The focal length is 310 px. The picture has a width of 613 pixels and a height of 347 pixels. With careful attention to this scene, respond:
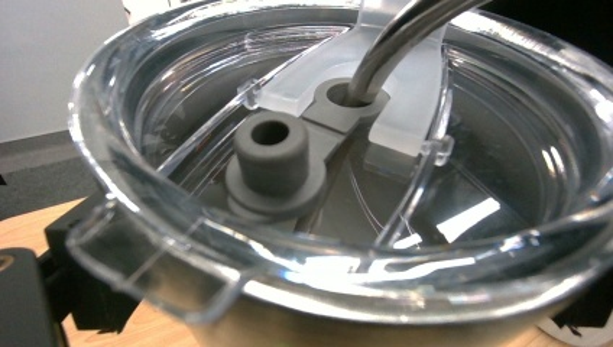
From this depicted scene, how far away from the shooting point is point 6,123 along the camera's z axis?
4.367 feet

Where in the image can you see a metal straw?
(396,44)

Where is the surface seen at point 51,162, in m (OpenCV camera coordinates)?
(-1.168, -0.051, 1.423)

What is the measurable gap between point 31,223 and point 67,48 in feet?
4.066

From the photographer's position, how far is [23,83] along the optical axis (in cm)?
127.5

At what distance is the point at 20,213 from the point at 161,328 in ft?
4.321

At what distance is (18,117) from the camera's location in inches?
52.61

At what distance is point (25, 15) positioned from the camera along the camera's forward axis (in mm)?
1157

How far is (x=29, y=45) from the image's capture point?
1.212 m

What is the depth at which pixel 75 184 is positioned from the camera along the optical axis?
1.327m

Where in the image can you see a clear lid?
(340, 166)

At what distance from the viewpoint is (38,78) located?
1.289 m

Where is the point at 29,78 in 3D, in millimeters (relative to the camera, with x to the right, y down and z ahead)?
(-1134, -389, 1275)

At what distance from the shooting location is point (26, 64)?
4.076ft
